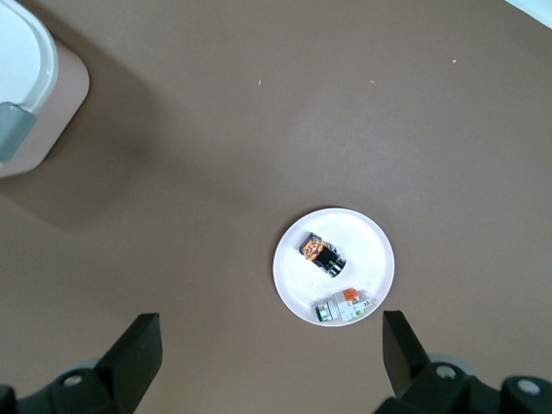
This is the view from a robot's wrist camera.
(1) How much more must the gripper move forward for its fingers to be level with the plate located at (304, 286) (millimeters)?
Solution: 406 mm
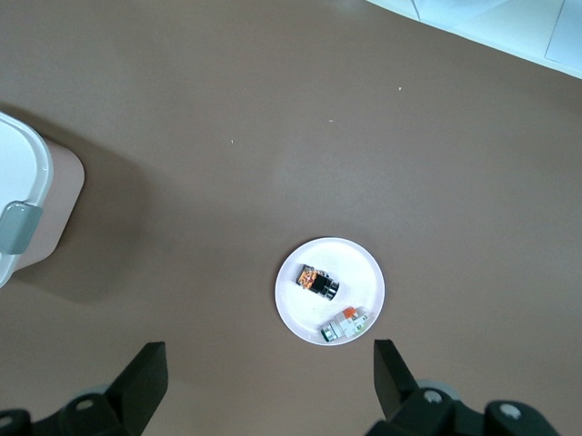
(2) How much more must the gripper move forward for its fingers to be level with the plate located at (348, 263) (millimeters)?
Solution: 431 mm
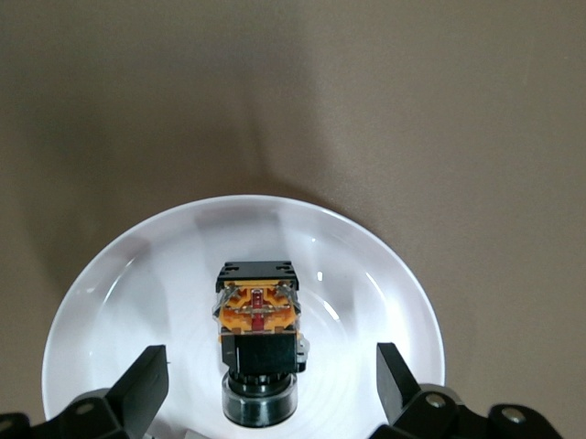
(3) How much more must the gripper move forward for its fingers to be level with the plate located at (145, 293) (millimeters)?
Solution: 6 mm
